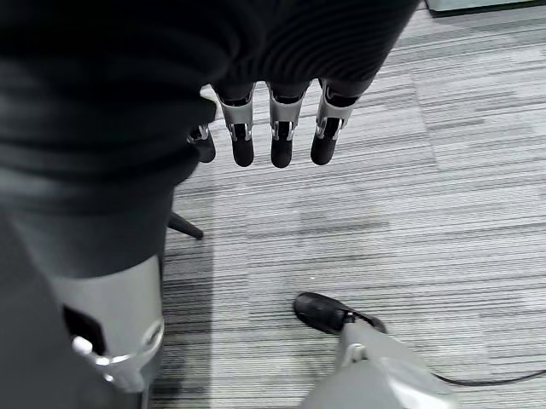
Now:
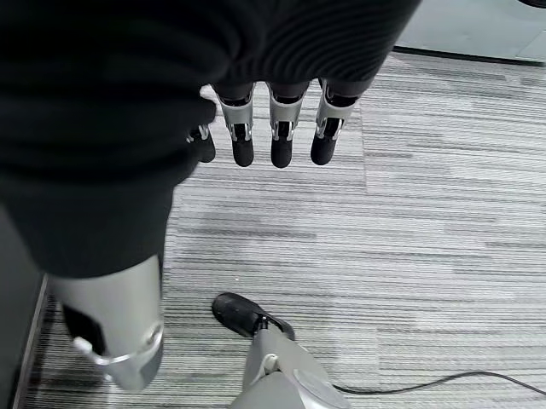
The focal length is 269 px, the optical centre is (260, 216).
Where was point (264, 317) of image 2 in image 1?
[349, 313]
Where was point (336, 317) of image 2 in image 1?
[429, 307]
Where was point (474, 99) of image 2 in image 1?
[543, 46]
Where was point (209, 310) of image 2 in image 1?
[291, 311]
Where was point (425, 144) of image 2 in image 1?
[496, 105]
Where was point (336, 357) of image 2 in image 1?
[436, 349]
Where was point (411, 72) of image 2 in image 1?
[463, 34]
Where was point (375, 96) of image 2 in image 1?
[428, 67]
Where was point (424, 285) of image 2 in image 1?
[527, 260]
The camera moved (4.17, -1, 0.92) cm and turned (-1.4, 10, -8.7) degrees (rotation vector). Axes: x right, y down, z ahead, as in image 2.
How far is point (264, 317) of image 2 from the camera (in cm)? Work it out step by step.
Same point in image 1: (349, 313)
Lens distortion: small
Without the rotation = (349, 313) rotated by (1.4, -10, 8.7) degrees = (285, 311)
Disparity in x = 285 - 264 = 21 px
Pixels from centre = 285 - 260 = 25 px
Depth = (focal length × move right - pixels from centre × move ahead) / disparity = (269 × 4.17 - 25 × 0.92) / 21 = (1121.73 - 23) / 21 = 1098.73 / 21 = 52.3 cm
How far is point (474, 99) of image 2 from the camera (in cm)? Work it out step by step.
Same point in image 1: (543, 46)
Lens distortion: too large to triangulate
Estimated depth ≈ 74.3 cm
